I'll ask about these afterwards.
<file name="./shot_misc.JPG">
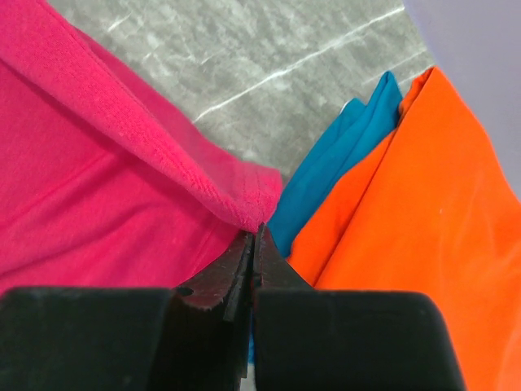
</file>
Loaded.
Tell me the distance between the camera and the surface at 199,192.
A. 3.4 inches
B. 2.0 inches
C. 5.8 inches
C. 5.8 inches
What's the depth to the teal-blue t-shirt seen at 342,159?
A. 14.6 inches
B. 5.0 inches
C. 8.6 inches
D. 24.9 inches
C. 8.6 inches
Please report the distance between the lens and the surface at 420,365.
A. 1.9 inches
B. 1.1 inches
B. 1.1 inches
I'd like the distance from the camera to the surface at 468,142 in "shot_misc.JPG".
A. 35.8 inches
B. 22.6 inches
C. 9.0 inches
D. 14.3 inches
C. 9.0 inches
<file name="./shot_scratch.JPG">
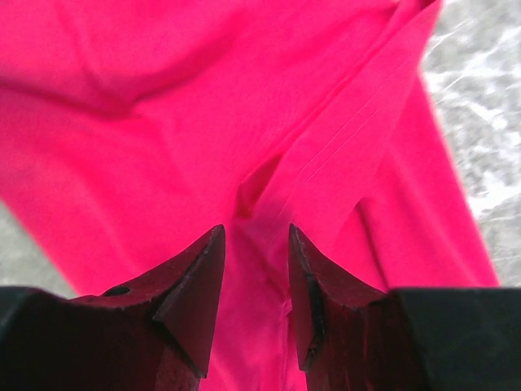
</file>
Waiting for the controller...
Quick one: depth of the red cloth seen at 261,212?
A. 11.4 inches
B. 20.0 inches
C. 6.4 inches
C. 6.4 inches
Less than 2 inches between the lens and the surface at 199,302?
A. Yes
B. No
B. No
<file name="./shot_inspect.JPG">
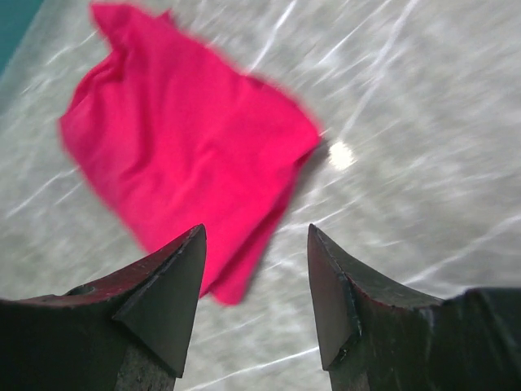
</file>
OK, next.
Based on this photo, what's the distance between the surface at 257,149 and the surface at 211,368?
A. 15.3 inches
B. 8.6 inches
B. 8.6 inches
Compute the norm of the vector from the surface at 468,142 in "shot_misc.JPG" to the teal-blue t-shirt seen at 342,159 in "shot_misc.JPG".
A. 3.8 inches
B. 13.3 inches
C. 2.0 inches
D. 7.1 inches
A. 3.8 inches
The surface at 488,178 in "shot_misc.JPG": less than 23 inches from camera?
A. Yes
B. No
A. Yes
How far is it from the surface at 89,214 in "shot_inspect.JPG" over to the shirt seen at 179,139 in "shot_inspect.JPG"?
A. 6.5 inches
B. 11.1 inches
A. 6.5 inches
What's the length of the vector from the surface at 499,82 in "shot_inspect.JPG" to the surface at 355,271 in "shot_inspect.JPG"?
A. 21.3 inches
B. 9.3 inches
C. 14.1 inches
B. 9.3 inches
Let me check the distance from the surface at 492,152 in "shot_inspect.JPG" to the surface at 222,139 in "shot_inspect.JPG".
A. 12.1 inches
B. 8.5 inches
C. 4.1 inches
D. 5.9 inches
B. 8.5 inches
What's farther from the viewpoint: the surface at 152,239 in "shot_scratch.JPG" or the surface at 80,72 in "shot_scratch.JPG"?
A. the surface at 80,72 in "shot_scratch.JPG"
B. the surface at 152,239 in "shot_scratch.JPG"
B. the surface at 152,239 in "shot_scratch.JPG"
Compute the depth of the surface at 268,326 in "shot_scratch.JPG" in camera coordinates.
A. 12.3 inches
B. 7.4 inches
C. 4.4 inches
B. 7.4 inches
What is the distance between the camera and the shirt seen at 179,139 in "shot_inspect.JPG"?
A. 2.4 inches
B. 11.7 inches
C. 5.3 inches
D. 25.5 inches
B. 11.7 inches
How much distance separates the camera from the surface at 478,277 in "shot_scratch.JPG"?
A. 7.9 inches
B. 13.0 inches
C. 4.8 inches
A. 7.9 inches
